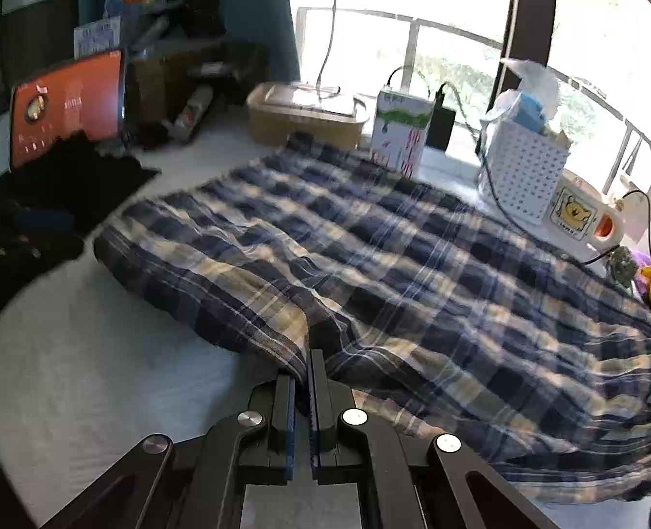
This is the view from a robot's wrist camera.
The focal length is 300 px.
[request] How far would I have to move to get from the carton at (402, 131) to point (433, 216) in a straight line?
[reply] about 0.12 metres
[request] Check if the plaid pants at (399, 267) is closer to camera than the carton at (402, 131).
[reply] yes
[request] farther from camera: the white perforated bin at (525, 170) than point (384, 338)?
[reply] yes
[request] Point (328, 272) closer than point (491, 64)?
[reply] yes
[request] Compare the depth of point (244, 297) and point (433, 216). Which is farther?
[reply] point (433, 216)
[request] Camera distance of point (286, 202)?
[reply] about 0.26 metres
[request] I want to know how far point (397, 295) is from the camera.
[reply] about 0.19 metres
